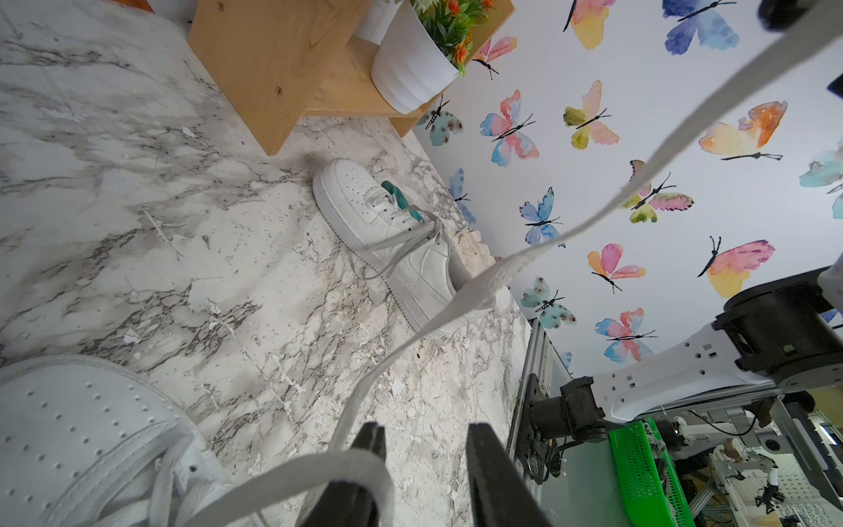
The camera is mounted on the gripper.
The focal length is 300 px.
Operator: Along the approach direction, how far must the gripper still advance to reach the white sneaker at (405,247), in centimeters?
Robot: 28.4 centimeters.
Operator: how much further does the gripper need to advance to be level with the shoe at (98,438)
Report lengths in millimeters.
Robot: 30 millimeters.
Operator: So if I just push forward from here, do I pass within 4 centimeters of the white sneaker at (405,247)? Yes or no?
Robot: No.
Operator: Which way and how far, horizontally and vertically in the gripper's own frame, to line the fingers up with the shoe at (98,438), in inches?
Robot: Left 6.2 inches, down 1.7 inches.
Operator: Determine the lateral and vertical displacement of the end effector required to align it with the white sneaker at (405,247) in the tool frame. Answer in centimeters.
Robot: Left 2.5 centimeters, down 6.0 centimeters.
